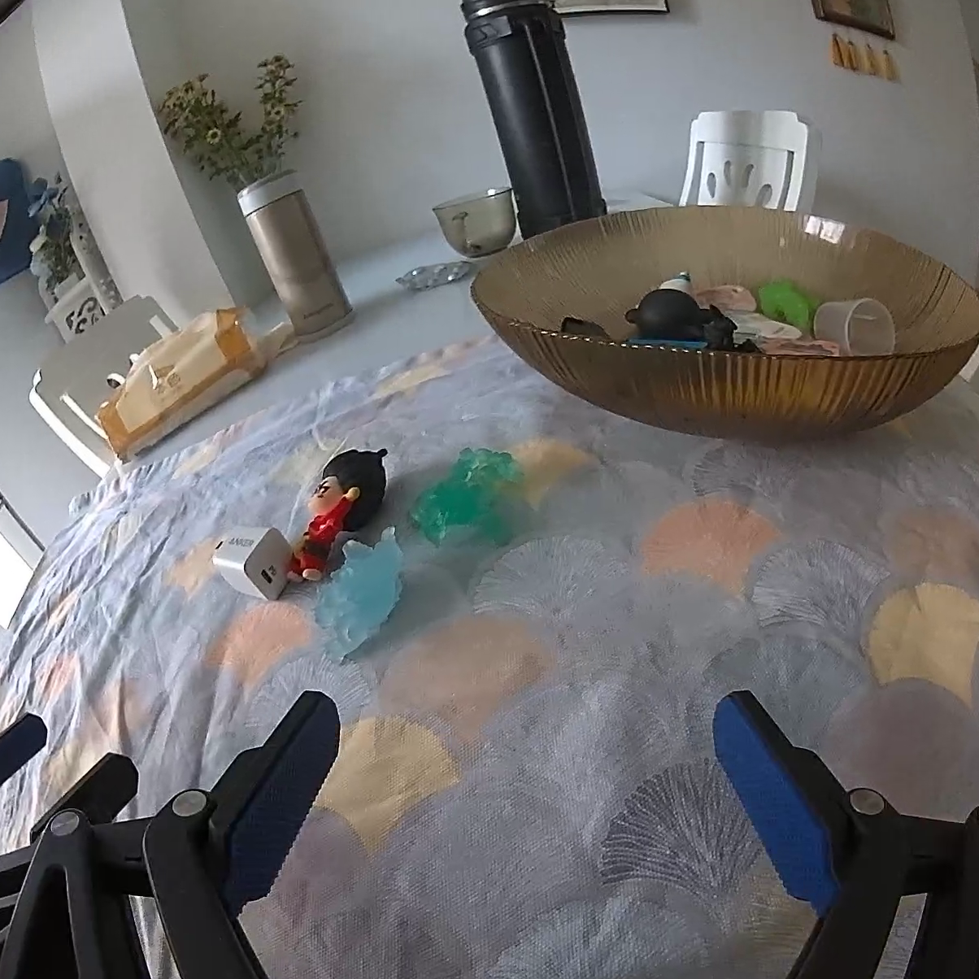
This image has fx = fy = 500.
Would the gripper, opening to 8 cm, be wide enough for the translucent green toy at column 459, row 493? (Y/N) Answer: Y
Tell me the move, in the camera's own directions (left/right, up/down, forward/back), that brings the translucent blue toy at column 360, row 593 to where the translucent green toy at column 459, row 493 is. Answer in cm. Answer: 3.4 to the right / 3.9 up / 2.6 forward
